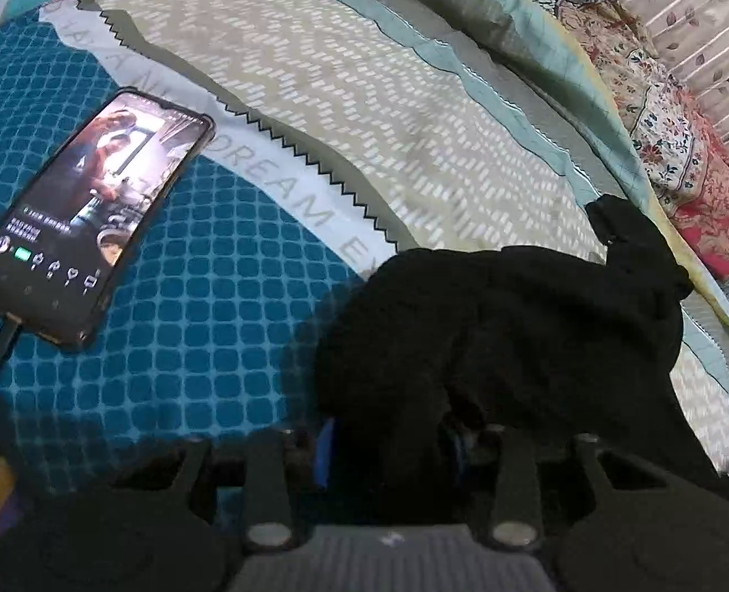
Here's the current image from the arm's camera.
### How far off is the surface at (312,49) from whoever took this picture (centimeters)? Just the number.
32.5

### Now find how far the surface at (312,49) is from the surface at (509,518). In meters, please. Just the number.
0.378

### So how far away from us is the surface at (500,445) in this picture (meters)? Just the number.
0.087

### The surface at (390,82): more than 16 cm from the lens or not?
Yep

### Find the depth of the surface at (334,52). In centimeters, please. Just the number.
33.9

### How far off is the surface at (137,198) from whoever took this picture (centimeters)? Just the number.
18.5

